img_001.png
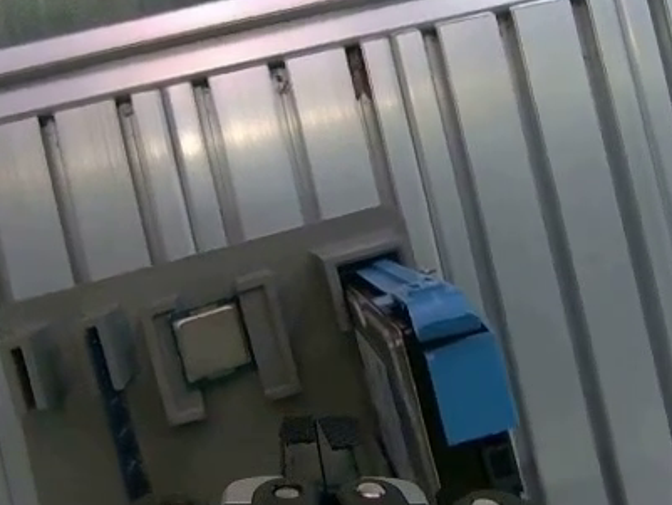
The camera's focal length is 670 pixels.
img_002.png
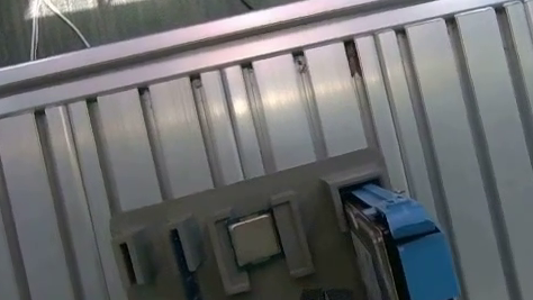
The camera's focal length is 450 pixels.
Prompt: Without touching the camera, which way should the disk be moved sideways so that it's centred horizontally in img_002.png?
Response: Left

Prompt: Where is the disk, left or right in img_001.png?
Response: Right

